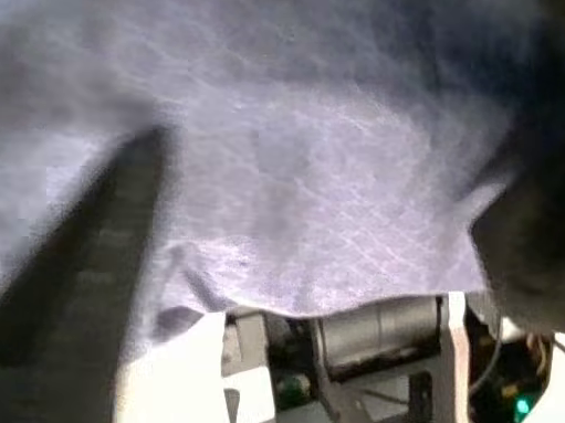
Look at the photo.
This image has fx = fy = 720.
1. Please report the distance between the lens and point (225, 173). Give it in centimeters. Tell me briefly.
About 13.8 cm.
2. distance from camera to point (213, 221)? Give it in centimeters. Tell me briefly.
14.6 cm from the camera.
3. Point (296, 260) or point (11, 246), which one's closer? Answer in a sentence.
Pretty sure it's point (11, 246).
